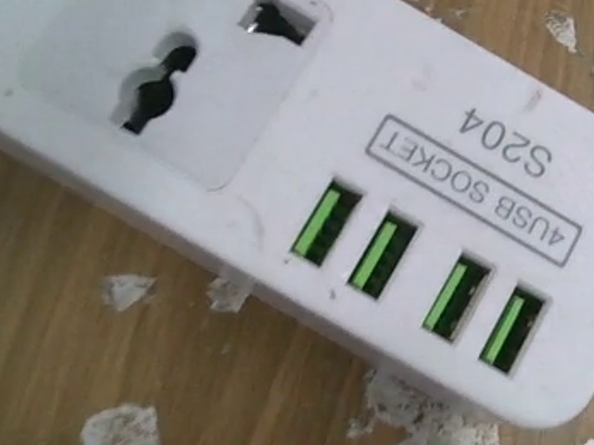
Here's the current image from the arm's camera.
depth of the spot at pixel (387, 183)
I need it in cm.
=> It's 9.8cm away.
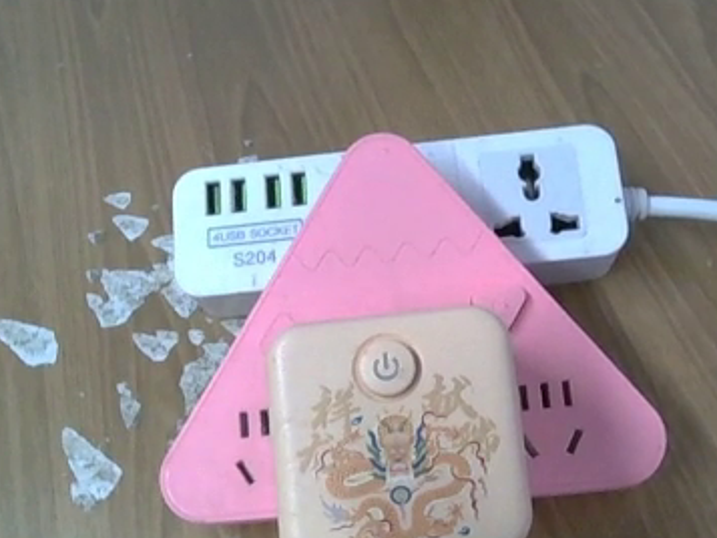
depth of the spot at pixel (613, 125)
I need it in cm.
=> It's 33.6cm away.
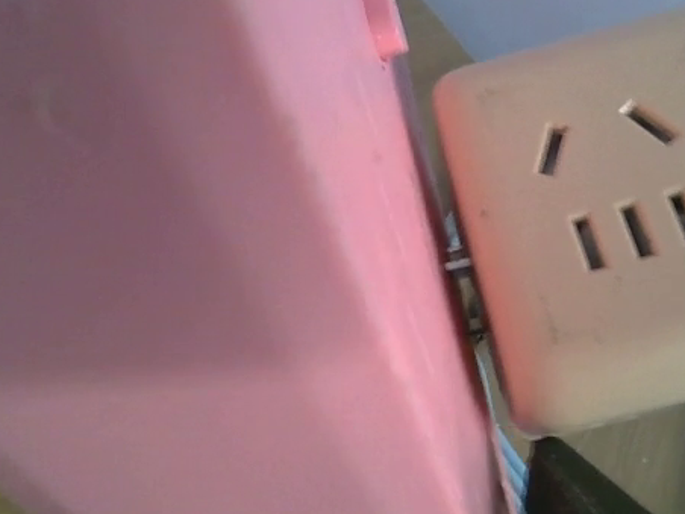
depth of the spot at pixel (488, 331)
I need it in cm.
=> It's 8.6cm away.
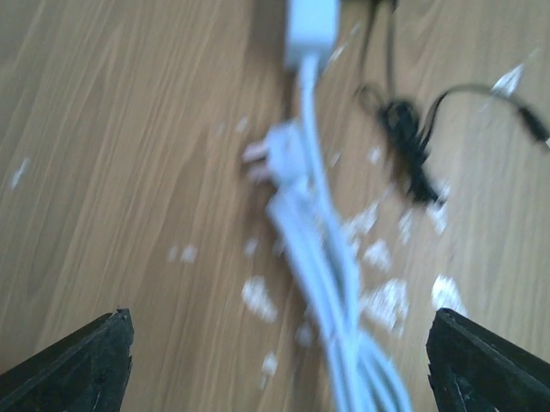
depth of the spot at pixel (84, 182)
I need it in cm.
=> It's 22.9cm away.
